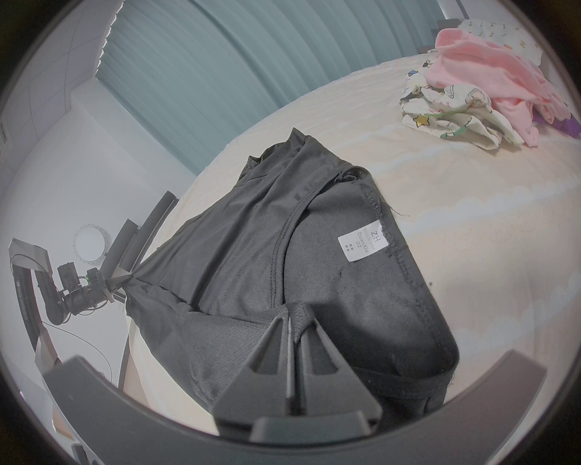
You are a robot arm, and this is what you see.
Please report the distance between the lens and point (349, 134). Round it. Say it as you would aloud.
Answer:
eight inches
Can you tell if point (237, 277) is more than 13 inches away from the camera?
Answer:
no
Relative to the camera, is point (208, 219) farther off than point (376, 224)?
Answer:
yes
